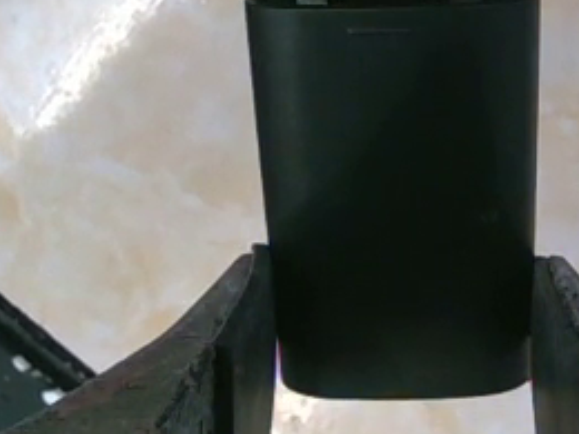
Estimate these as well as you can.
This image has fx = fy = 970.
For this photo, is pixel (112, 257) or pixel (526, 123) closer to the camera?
pixel (526, 123)

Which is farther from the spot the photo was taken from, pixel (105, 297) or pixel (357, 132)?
pixel (105, 297)

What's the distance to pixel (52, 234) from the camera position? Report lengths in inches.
around 14.3 inches

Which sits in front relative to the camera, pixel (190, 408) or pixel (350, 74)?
pixel (190, 408)

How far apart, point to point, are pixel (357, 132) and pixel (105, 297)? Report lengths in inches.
around 9.8 inches

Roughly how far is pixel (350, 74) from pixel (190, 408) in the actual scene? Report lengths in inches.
around 1.9 inches

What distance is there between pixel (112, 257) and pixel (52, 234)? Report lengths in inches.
around 0.9 inches

